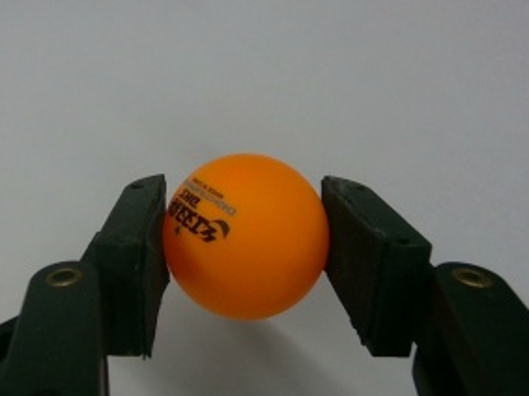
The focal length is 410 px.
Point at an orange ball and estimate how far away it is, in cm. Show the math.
Position in the image: (245, 232)
Opposite edges: (245, 154), (245, 318)
Size in the image = 318 - 154 = 164 px
Actual size ~ 3.6 cm
Depth = focal length * actual size / size in the image = 410 * 3.6 / 164 = 9.0 cm
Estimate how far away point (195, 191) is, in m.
0.09
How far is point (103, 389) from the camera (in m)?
0.05
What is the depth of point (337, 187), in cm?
9.5
